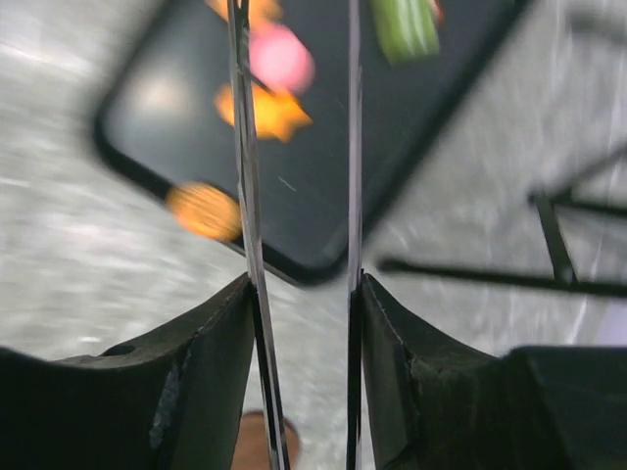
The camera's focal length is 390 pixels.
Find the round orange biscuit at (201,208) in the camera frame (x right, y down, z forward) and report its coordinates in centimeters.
[-9.2, -1.9, 29.7]
